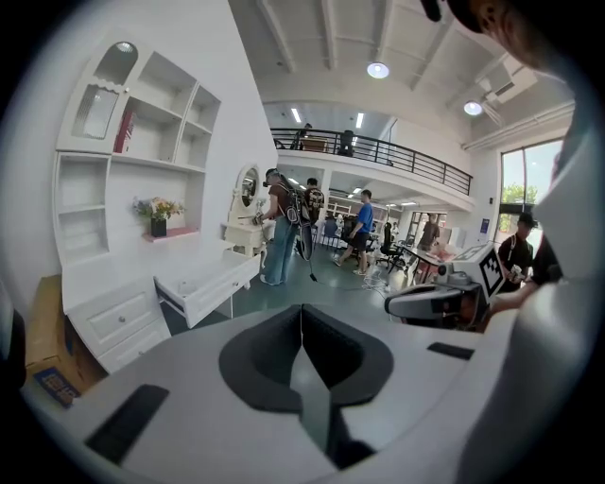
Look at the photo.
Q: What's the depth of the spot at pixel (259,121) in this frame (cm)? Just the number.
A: 168.9
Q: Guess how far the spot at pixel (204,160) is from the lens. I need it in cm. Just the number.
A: 91.1
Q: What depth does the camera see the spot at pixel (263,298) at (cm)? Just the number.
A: 156.7
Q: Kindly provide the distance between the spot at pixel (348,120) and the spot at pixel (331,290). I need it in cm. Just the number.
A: 568.4
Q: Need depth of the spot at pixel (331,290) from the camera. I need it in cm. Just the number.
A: 201.9
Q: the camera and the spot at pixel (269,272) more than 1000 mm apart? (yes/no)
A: yes
